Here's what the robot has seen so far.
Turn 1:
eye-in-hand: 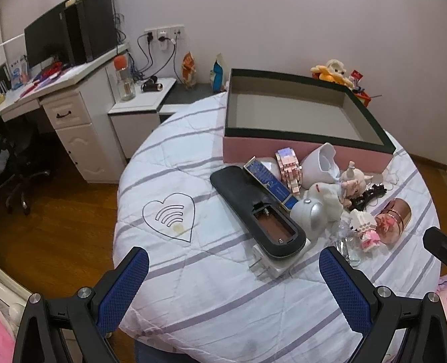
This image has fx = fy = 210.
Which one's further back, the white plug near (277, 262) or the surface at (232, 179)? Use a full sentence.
Between the white plug near (277, 262) and the surface at (232, 179), the object deeper in the scene is the surface at (232, 179).
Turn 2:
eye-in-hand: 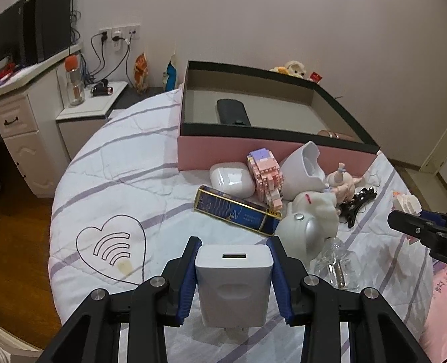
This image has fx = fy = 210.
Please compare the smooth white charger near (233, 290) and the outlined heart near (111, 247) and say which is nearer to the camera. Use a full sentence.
Of the smooth white charger near (233, 290) and the outlined heart near (111, 247), the shallower in depth is the smooth white charger.
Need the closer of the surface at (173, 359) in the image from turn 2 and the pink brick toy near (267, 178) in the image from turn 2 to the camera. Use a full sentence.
The nearer to the camera, of the surface at (173, 359) in the image from turn 2 and the pink brick toy near (267, 178) in the image from turn 2, is the surface at (173, 359) in the image from turn 2.
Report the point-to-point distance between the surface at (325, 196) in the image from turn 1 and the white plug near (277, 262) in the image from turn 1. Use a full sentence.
A string stretched from the surface at (325, 196) in the image from turn 1 to the white plug near (277, 262) in the image from turn 1 would measure 9.2 cm.
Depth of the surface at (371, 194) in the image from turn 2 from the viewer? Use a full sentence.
The picture puts the surface at (371, 194) in the image from turn 2 at a depth of 23.9 cm.
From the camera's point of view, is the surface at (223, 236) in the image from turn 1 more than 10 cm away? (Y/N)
Y.
